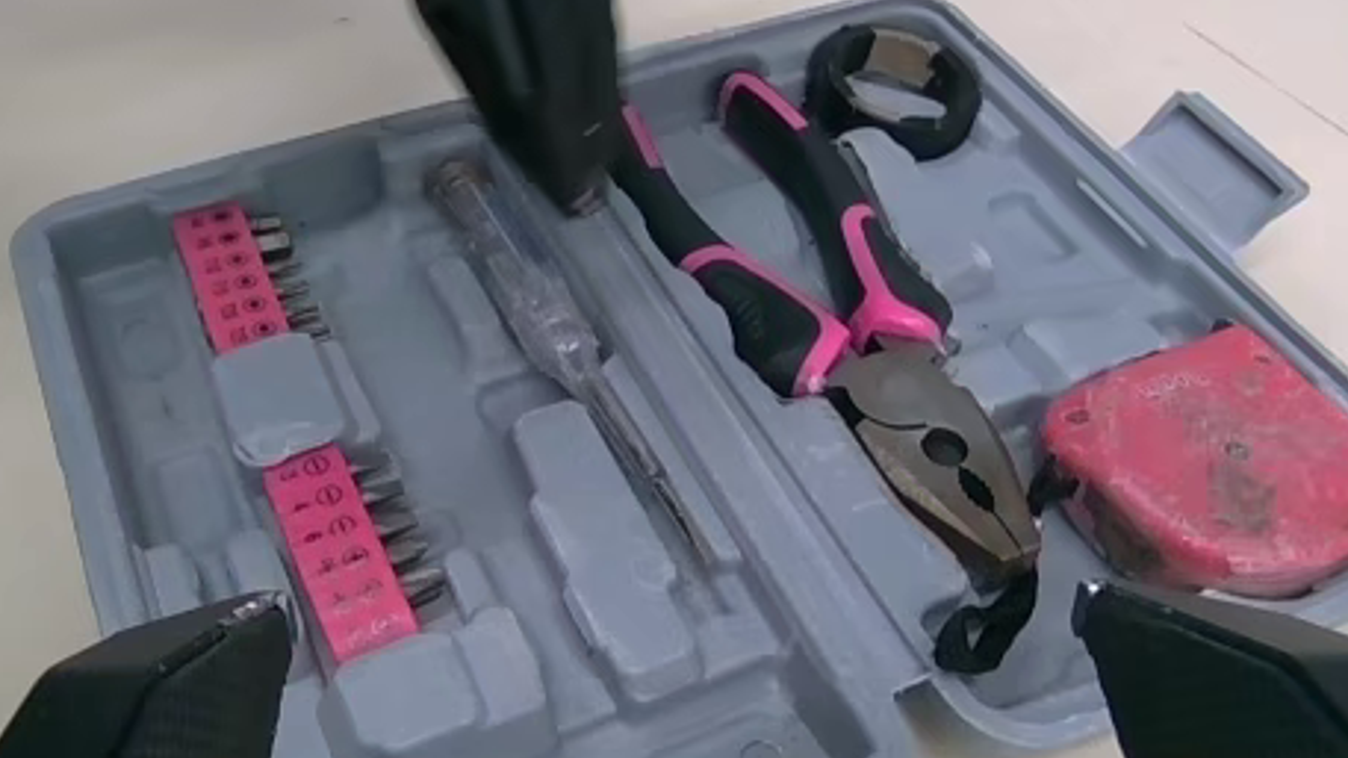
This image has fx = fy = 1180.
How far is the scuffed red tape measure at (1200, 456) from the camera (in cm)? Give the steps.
True size ≈ 5.6 cm
Opposite edges: (1113, 370), (1324, 580)
Apparent size = √((1324 − 1113)² + (580 − 370)²) = 298 px
Depth = focal length × true size / apparent size = 1180 × 5.6 / 298 = 22.2 cm
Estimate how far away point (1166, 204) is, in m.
0.273
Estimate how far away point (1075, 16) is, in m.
0.347
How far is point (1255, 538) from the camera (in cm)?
21.7
